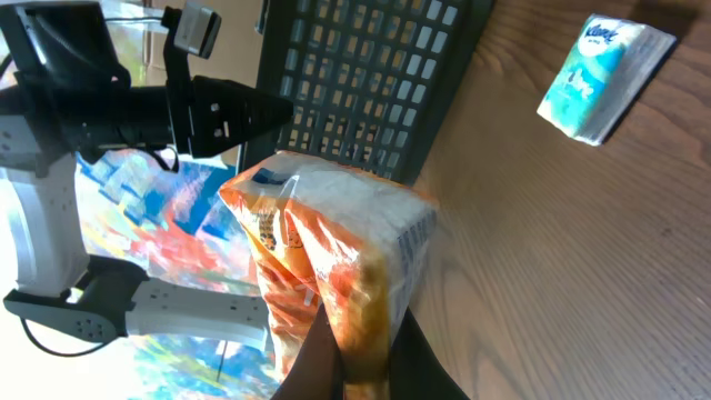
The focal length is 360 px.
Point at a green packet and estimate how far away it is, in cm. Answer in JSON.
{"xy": [620, 48], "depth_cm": 21.4}
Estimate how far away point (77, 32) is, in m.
0.294
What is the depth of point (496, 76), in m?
0.415
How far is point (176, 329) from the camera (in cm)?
47.5
